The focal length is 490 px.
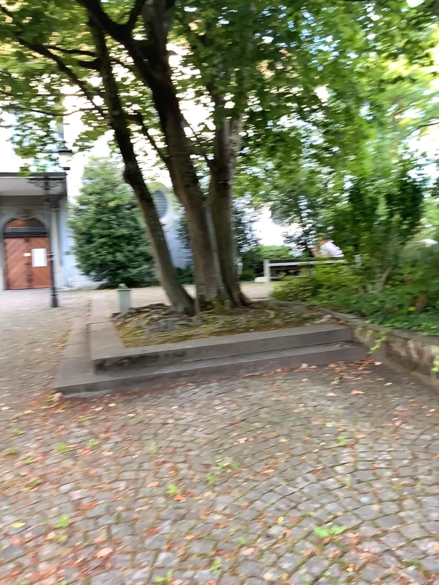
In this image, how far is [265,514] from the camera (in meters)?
2.29

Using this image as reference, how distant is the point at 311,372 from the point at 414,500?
2298mm

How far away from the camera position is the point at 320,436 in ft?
10.3

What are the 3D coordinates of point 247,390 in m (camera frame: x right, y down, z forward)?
(0.25, 0.92, 4.25)

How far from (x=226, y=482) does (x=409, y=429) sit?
1.29 metres

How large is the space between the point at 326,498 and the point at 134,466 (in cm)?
115

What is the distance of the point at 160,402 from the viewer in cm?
409

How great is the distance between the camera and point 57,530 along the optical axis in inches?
90.0

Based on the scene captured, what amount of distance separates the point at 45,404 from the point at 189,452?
5.55 ft

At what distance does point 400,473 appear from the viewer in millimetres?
2570

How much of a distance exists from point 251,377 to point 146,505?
2.31 meters

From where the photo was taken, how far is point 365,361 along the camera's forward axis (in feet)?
15.6

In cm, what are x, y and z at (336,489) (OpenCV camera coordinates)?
(59, 103, 245)

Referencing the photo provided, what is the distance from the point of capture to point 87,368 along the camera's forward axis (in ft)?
16.0

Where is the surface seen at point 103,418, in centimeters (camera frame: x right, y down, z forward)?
(-89, 102, 375)

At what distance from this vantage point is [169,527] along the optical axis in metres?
2.24

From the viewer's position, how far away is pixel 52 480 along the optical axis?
278 cm
